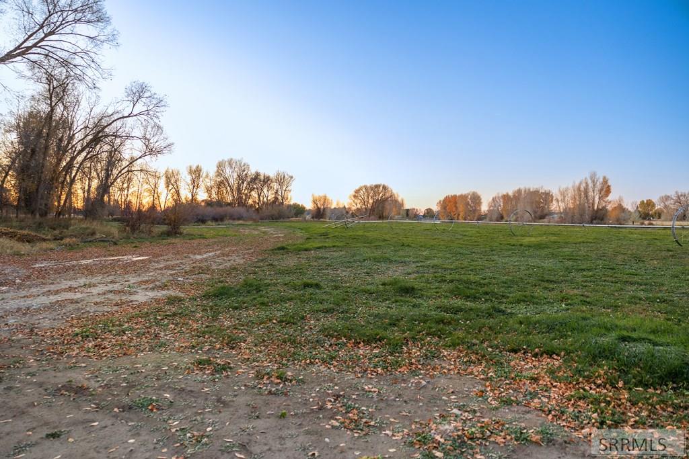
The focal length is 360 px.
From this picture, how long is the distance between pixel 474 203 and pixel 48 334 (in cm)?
7398

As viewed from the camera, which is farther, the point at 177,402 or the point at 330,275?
the point at 330,275

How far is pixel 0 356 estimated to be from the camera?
5953mm

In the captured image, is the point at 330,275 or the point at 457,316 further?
the point at 330,275

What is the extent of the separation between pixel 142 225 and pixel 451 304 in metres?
28.2

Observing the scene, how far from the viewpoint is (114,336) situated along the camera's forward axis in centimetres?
695

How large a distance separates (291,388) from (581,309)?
6.63 m

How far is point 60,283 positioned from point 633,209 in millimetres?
67167

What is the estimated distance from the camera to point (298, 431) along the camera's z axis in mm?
3945

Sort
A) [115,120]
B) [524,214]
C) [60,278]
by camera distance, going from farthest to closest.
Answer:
1. [524,214]
2. [115,120]
3. [60,278]

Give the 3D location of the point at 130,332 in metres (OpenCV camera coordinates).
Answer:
(-4.21, 2.03, 7.18)

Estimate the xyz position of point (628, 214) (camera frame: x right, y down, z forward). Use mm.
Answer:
(40839, -2132, 52469)

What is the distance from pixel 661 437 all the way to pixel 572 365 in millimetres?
1664

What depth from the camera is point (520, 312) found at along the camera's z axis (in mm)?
7930

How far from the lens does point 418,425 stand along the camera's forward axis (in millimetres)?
4035

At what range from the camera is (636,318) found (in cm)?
704

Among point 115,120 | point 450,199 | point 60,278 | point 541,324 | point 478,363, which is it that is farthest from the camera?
point 450,199

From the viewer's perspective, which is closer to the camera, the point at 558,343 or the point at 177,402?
the point at 177,402

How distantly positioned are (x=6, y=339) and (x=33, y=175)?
29.0 meters

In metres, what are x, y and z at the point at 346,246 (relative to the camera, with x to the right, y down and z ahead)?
(0.10, 1.01, 21.00)

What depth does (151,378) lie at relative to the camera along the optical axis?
17.0 feet

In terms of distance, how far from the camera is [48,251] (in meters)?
19.9

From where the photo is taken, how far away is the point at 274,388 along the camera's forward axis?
495 cm
